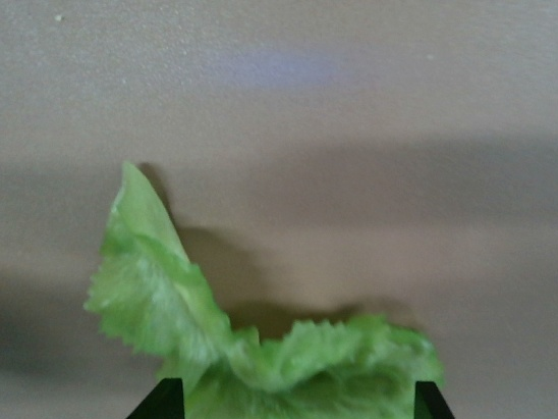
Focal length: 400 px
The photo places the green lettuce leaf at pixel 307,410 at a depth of 0.164 metres.
